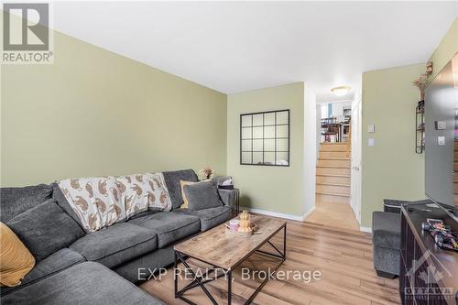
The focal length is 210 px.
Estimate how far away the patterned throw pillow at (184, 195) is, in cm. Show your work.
Opposite edges: (188, 181), (185, 208)
True size ≈ 37.3 cm
Apparent size = sqrt((188 - 185)^2 + (208 - 181)^2) = 27 px
Depth = focal length * true size / apparent size = 210 * 37.3 / 27 = 290.1 cm
